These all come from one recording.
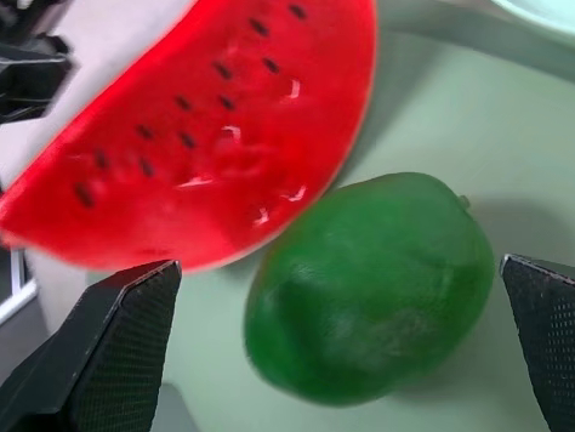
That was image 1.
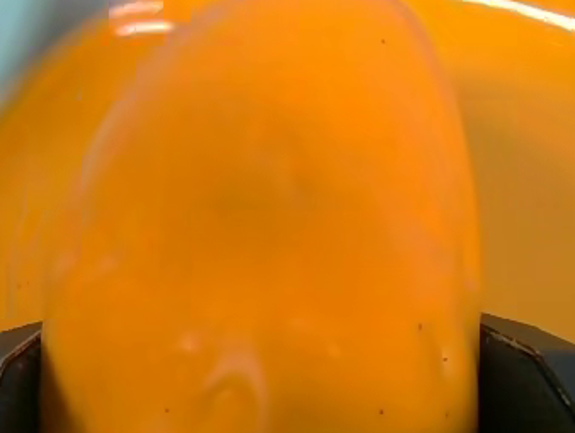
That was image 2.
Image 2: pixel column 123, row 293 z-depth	73 millimetres
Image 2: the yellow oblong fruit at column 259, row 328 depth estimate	70 millimetres
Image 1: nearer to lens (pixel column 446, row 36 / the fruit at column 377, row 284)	the fruit at column 377, row 284
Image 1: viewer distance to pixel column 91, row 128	155 millimetres
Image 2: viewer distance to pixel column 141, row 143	81 millimetres
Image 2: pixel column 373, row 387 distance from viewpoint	70 millimetres
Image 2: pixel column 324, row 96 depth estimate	83 millimetres
